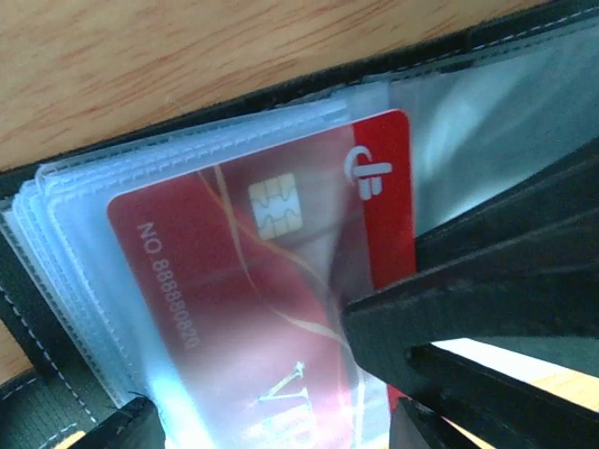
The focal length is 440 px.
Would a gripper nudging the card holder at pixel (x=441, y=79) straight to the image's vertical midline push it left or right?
Left
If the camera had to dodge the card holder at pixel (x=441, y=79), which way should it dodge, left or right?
Left
